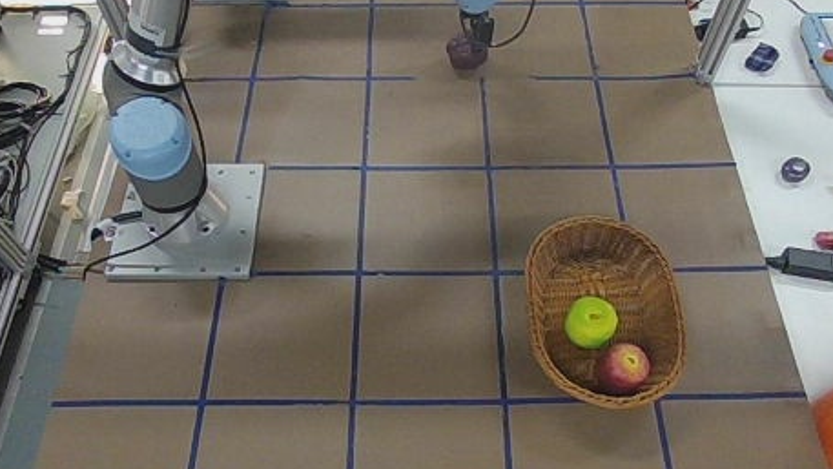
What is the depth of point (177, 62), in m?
1.079
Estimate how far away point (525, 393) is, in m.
1.066
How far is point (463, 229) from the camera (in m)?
1.226
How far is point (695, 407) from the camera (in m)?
1.052
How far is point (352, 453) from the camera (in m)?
1.025
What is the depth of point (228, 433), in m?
1.039
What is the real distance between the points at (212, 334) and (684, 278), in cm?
81.2
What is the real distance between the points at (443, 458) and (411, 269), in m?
0.344
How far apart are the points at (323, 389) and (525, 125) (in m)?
0.676
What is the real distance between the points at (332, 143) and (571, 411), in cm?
69.7
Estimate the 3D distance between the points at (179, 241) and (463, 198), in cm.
51.9
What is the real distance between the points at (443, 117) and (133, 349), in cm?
73.3
